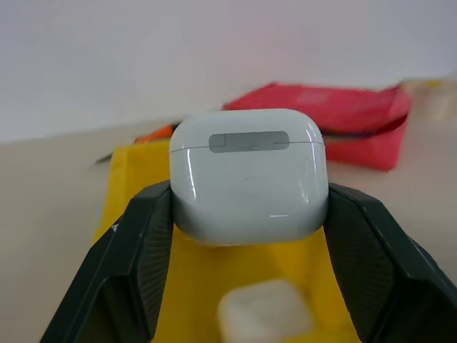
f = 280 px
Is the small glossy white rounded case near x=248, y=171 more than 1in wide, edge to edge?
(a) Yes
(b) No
(a) Yes
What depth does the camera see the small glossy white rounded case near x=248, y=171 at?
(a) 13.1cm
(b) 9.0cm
(b) 9.0cm
